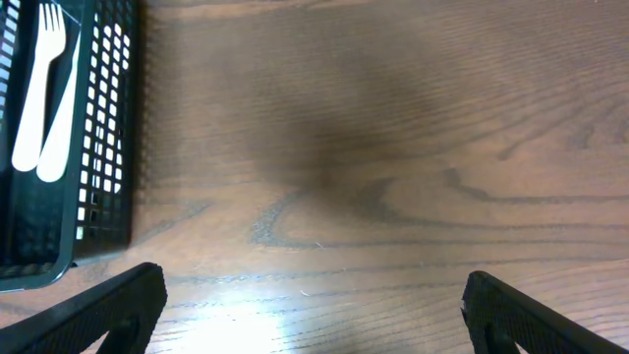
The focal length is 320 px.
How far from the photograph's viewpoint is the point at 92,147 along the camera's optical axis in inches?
8.65

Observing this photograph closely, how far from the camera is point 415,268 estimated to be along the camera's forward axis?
0.858 ft

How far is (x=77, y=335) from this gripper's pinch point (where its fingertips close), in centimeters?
5.6

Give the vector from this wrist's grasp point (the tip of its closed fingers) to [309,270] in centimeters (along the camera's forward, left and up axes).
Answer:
(16.7, 0.2, -4.3)

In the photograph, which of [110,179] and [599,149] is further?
[599,149]

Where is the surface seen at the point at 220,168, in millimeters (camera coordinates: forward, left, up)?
(281, 80, 6)

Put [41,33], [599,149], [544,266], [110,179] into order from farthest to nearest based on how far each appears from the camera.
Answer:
1. [41,33]
2. [599,149]
3. [544,266]
4. [110,179]

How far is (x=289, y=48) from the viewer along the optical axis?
0.306m

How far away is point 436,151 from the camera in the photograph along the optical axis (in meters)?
0.283

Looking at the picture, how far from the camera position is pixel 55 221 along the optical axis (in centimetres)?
27.0

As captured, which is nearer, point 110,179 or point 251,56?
point 110,179

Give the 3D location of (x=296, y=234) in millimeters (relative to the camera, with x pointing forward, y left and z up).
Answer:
(269, 13, -50)

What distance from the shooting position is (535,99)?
0.293m

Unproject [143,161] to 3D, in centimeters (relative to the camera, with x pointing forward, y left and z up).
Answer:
(28.3, 14.9, 1.2)

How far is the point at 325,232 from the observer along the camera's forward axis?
269 mm

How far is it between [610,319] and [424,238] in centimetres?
15.7

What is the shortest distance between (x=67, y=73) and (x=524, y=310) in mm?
381

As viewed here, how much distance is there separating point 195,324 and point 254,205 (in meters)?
0.105

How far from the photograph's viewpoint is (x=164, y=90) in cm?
29.7

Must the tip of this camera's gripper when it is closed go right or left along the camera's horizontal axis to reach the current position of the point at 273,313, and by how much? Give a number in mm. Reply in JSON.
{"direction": "left", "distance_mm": 30}

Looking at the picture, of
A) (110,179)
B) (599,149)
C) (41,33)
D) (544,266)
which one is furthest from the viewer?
(41,33)

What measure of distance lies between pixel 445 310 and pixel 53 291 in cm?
32.1

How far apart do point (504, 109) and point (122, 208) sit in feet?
1.132

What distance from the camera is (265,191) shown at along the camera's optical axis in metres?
0.277

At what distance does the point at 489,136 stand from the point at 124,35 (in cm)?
33.6

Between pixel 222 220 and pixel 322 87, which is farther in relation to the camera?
pixel 322 87

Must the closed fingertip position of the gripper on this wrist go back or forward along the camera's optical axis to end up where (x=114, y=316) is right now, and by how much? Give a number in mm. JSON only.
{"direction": "back", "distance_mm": 21}
